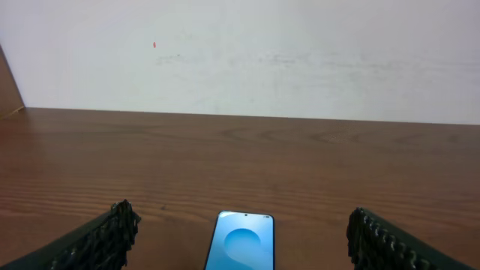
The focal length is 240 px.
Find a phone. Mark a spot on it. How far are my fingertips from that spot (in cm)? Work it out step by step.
Where the fingertips would meet: at (239, 221), depth ≈ 9.5 cm
Phone: at (242, 244), depth ≈ 28.2 cm
Ahead = object depth − fingertip depth = 28.2 − 9.5 = 18.7 cm
Right of the fingertips ≈ 0.2 cm
Down from the fingertips ≈ 9.3 cm
Total distance = √(ahead² + right² + down²) = √(18.7² + 0.2² + 9.3²) = 20.9 cm
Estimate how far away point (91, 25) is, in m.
0.530
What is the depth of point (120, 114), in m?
0.607
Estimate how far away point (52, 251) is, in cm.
6.1
